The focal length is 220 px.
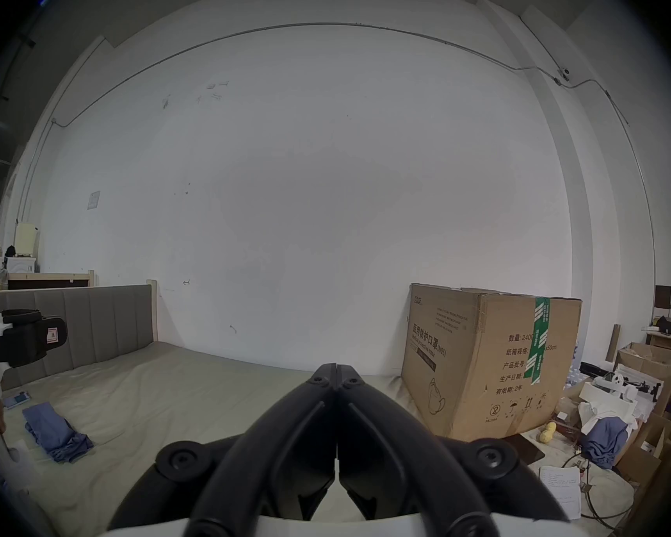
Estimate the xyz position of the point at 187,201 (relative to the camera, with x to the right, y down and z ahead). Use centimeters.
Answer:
(-89.7, -41.1, 112.2)

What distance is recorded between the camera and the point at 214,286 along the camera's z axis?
1110 mm

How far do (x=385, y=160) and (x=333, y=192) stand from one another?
350 mm

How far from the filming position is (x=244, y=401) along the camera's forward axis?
2.267 ft

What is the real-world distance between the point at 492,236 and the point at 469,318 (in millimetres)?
854

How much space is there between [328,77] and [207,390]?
1881 millimetres

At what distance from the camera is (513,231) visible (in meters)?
1.079

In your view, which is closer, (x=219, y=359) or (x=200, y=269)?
(x=219, y=359)

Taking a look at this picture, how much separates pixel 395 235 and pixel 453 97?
1152mm

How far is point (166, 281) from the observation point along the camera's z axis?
3.645ft

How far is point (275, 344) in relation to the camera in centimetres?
109.5

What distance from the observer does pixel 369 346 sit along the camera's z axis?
109.2 centimetres

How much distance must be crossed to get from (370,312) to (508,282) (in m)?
0.881

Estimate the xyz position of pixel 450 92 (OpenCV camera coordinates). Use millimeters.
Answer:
(812, -1251, 1115)

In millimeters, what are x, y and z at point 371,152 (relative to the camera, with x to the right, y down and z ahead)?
(199, -645, 1116)

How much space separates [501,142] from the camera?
1092 millimetres

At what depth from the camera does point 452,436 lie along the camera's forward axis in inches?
18.55

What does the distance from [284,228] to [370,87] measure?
109.7 cm

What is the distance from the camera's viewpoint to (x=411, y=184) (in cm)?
110.6

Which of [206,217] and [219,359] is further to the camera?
[206,217]
